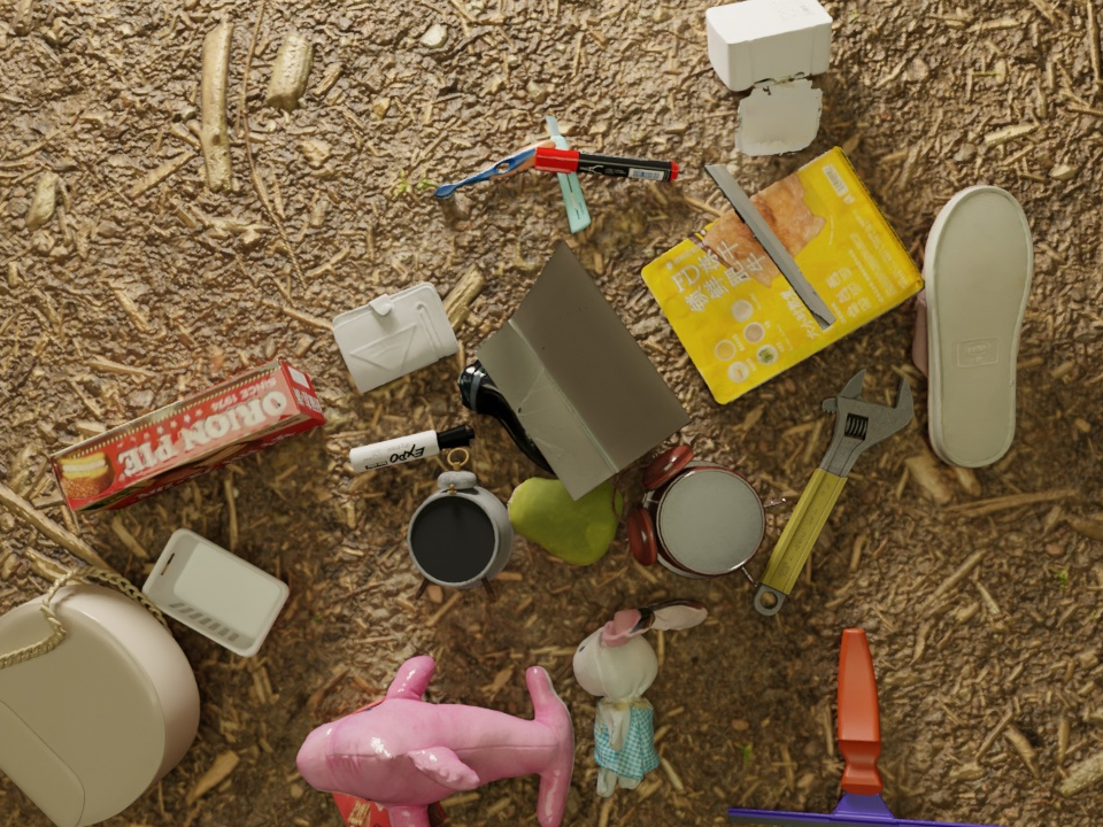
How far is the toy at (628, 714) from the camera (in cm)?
101.1
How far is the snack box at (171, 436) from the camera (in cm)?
102.4
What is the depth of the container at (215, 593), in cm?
104.0
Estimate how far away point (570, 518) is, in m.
1.004
